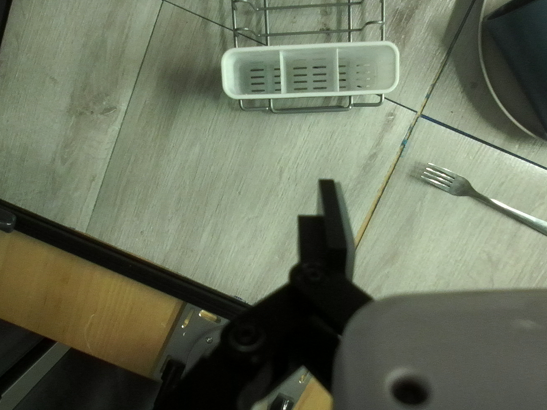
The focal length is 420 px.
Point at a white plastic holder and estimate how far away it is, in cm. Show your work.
Location: (327, 69)
Edge pixels: (222, 73), (398, 67)
Span in pixels = sqrt((398 - 222)^2 + (73 - 67)^2) = 176 px
Actual span: about 15.8 cm
Depth = focal length * actual span / span in pixels = 420 * 15.8 / 176 = 37.7 cm
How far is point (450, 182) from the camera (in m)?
0.492
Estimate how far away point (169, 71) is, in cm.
48.3
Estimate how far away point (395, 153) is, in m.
0.489
